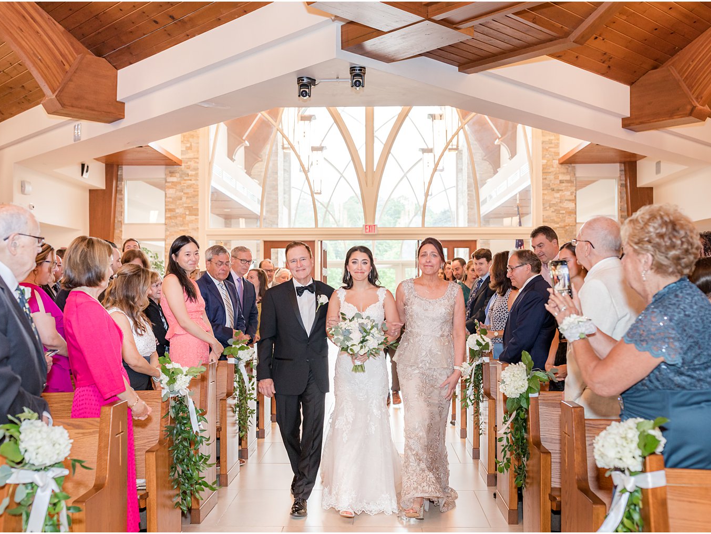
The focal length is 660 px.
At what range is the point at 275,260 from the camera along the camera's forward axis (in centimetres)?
1528

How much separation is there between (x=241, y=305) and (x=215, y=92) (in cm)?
262

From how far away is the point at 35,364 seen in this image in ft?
8.69

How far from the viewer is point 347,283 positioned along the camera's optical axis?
492 cm

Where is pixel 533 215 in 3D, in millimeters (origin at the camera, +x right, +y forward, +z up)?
(3897, 14332, 1127)

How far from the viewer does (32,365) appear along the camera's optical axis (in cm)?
263

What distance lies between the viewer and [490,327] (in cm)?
673

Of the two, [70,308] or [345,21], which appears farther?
[345,21]

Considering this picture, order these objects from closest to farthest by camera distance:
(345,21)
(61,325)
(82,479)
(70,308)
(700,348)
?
(700,348), (82,479), (70,308), (61,325), (345,21)

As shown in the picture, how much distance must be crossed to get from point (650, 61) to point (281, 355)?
21.5 ft

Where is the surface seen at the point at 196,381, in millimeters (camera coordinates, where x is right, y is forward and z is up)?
(-1109, 4585, -798)

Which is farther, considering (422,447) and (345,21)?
(345,21)

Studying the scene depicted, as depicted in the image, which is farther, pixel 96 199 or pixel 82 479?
pixel 96 199

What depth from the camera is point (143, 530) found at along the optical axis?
12.4 ft

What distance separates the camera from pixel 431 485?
4.61m

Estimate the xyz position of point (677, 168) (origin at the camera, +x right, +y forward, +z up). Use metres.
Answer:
(5.84, 11.85, 1.79)

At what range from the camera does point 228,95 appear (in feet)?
26.2

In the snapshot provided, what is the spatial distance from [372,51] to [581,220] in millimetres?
8836

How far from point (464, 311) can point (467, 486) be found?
1603 millimetres

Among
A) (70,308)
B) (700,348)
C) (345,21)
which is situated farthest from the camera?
(345,21)

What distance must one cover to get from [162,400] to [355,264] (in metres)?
1.67

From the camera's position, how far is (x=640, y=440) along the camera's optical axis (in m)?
2.15

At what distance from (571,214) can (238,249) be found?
28.9ft
